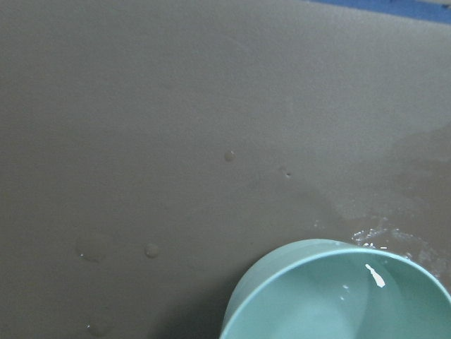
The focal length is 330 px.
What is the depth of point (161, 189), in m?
0.170
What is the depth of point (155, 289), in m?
0.177
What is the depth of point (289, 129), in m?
0.174
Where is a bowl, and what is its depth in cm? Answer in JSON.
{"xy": [318, 289], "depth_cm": 18.2}
